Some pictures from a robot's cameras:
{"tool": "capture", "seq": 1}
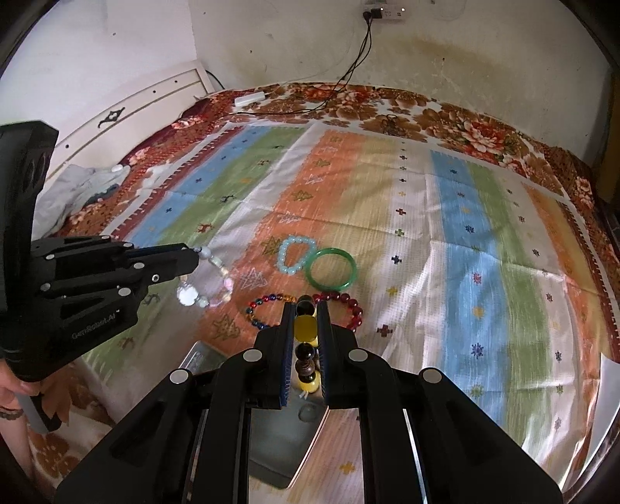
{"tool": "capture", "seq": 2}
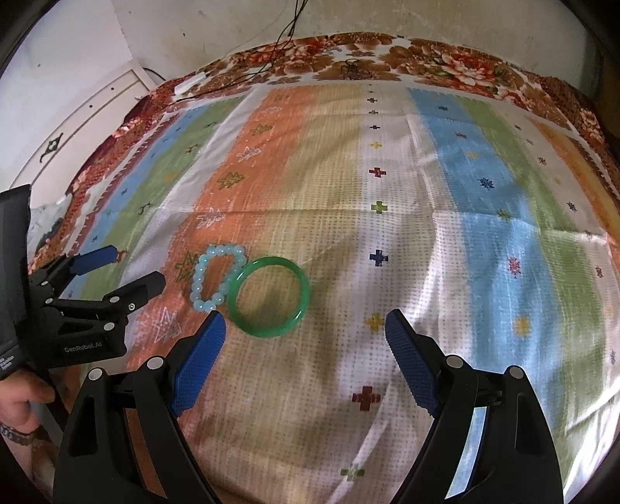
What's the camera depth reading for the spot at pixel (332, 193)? That's 24.7 centimetres.
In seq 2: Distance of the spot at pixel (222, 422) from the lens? Around 14.2 centimetres.
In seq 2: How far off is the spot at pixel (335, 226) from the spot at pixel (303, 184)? Around 7.4 centimetres, point to point.
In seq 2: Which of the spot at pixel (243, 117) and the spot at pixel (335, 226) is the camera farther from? The more distant is the spot at pixel (243, 117).
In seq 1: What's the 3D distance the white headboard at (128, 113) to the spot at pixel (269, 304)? Approximately 103.8 centimetres.
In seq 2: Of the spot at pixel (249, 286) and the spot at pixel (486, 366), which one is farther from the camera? It would be the spot at pixel (249, 286).
